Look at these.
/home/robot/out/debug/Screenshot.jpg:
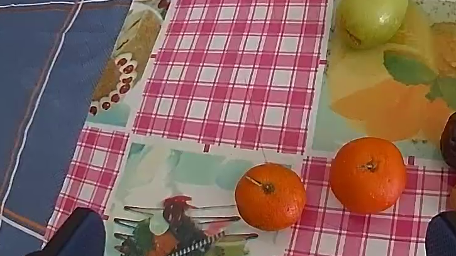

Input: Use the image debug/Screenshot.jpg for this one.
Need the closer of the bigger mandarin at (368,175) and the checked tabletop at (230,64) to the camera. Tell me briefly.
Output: The bigger mandarin is closer to the camera.
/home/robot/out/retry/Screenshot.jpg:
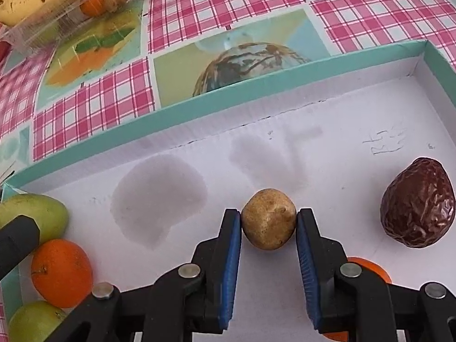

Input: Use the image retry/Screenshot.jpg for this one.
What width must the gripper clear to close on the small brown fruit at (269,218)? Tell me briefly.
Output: About 0.026 metres across.
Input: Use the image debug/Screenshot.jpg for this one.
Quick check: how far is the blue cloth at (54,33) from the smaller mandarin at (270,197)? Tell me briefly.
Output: About 0.282 metres, straight-line.
